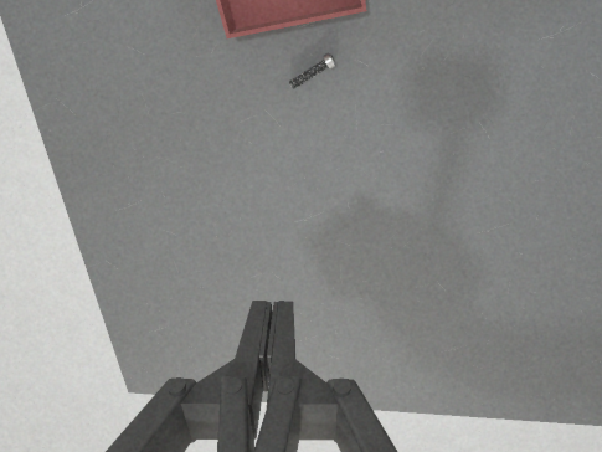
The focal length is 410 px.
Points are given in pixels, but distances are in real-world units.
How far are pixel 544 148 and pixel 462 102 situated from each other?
8.8cm

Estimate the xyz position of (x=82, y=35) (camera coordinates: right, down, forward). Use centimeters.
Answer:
(-17.5, -15.3, 32.5)

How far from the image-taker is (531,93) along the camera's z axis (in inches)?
12.61

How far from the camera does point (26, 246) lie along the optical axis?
1.744 metres

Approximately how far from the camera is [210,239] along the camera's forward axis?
1.430ft

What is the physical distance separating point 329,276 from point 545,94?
26.8cm

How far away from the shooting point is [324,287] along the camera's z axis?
463 mm

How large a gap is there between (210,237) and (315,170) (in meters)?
0.138

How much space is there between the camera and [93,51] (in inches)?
13.04

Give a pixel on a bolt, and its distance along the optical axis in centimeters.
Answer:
(314, 71), 31.7 centimeters

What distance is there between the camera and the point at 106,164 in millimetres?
393

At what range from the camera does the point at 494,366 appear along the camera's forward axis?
1.705ft

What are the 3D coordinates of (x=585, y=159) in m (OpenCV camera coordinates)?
(0.252, -0.059, 0.349)

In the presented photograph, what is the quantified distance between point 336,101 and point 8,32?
0.889 ft

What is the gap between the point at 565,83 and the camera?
1.029 feet
